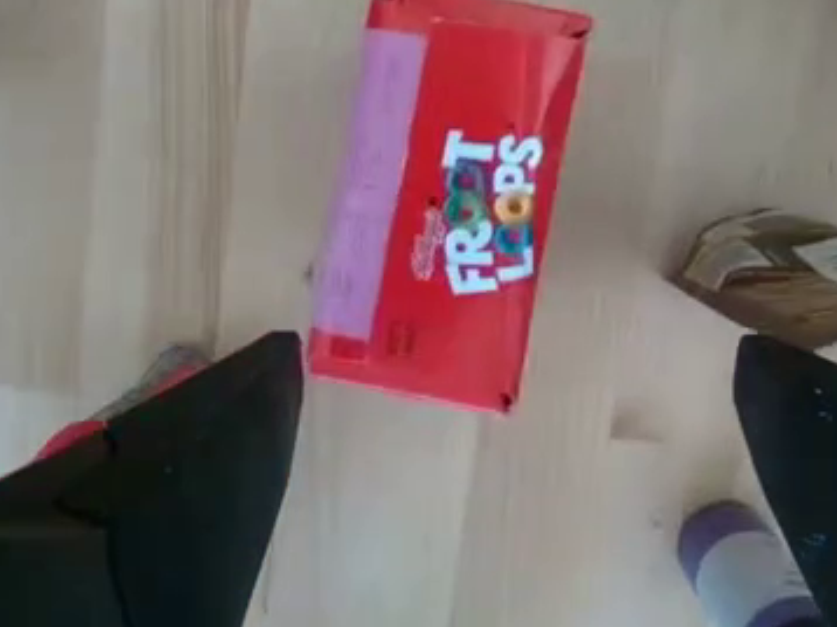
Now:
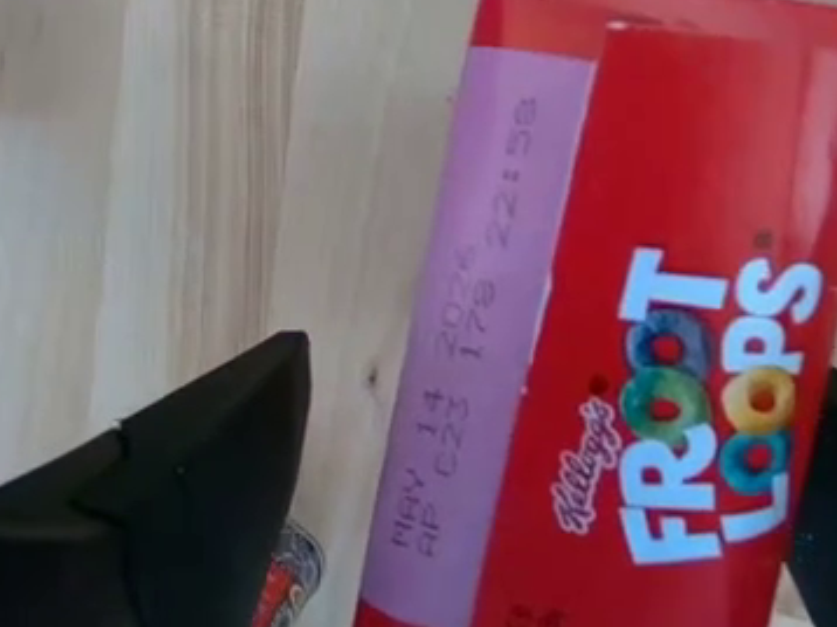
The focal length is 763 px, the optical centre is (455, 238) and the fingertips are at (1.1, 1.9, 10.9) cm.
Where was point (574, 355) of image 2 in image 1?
[421, 185]
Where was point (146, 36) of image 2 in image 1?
[124, 8]
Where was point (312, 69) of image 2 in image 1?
[257, 31]
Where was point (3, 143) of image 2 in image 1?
[5, 93]
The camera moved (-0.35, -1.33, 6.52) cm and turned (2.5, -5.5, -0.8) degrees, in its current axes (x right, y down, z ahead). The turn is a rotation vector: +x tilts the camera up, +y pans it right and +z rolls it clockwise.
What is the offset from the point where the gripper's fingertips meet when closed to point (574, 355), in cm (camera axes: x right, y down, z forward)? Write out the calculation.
In image 1: (421, 185)
Lens distortion: small
Corrected for the turn = (421, 185) rotated by (-2.5, 5.5, 0.8) degrees = (495, 218)
Parallax in y = 218 − 355 = -137 px
Pixels from centre = 218 − 238 = -20 px
Depth = (focal length × move down − pixels from centre × move ahead) / parallax = (763 × (-1.33) − (-20) × 6.52) / (-137) = (-1014.79 − (-130.4)) / (-137) = -884.39 / (-137) = 6.5 cm
Right of the camera = (x − centre x) × depth / focal length = (574 − 455) × 6.5 / 763 = 1.0 cm
Down from the camera = (y − centre y) × depth / focal length = (355 − 238) × 6.5 / 763 = 1.0 cm
Offset = (right, down, depth) − fingertips = (1.0, 1.0, 6.5) − (1.1, 1.9, 10.9) = (-0.1, -0.9, -4.4) cm
Is that point where the fingertips would close? no
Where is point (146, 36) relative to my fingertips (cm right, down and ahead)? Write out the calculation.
In image 1: (124, 8)
Lens distortion: small
Corrected for the turn = (124, 8) rotated by (-2.5, 5.5, 0.8) degrees = (214, 47)
Parallax in x = 214 − 146 = 68 px
Pixels from centre = 214 − 455 = -241 px
Depth = (focal length × move right − pixels from centre × move ahead) / parallax = (763 × (-0.35) − (-241) × 6.52) / 68 = (-267.05 − (-1571.32)) / 68 = 1304.27 / 68 = 19.2 cm
Right of the camera = (x − centre x) × depth / focal length = (146 − 455) × 19.2 / 763 = -7.8 cm
Down from the camera = (y − centre y) × depth / focal length = (36 − 238) × 19.2 / 763 = -5.1 cm
Offset = (right, down, depth) − fingertips = (-7.8, -5.1, 19.2) − (1.1, 1.9, 10.9) = (-8.9, -7.0, 8.3) cm
Is that point where the fingertips would close? no
